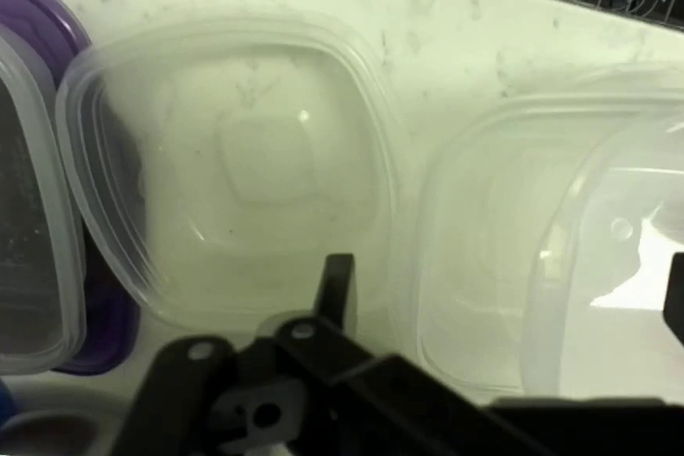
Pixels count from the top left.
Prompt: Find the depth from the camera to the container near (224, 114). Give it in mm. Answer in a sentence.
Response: The estimated depth of the container near (224, 114) from the camera is 330 mm.

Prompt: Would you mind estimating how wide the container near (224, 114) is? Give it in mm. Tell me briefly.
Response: Width-wise, the container near (224, 114) comes in at 165 mm.

